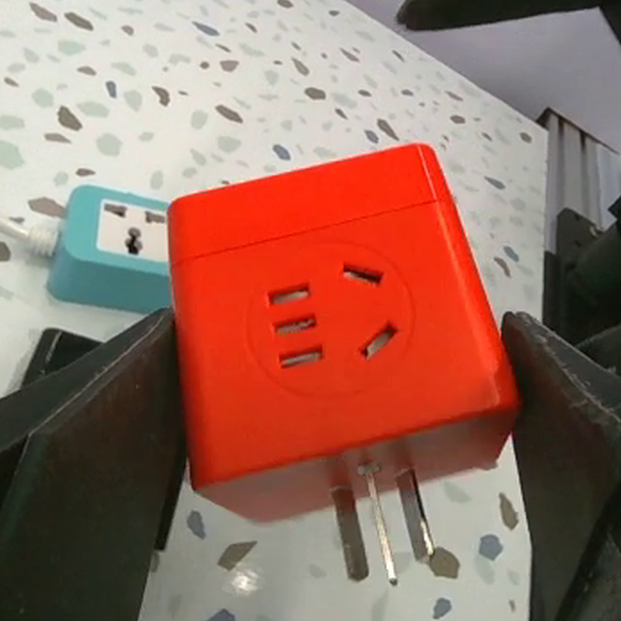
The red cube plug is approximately 6 centimetres in width.
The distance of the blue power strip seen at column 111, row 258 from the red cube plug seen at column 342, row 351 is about 23 centimetres.
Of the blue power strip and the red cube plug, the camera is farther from the blue power strip.
